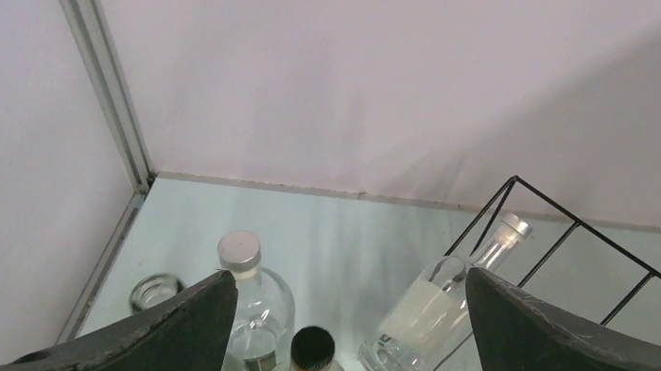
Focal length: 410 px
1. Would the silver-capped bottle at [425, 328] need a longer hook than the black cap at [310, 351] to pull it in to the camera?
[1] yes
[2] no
[1] yes
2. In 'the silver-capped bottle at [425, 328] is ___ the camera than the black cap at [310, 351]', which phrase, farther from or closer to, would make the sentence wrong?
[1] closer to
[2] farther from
[1] closer to
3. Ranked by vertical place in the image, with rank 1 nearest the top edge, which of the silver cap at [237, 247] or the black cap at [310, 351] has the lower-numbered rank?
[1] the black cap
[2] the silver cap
[2] the silver cap
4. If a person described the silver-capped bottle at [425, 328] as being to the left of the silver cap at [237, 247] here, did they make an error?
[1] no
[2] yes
[2] yes
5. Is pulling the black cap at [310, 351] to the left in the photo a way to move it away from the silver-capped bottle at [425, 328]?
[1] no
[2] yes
[2] yes
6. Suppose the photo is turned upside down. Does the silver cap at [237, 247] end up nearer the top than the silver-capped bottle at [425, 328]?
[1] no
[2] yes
[1] no
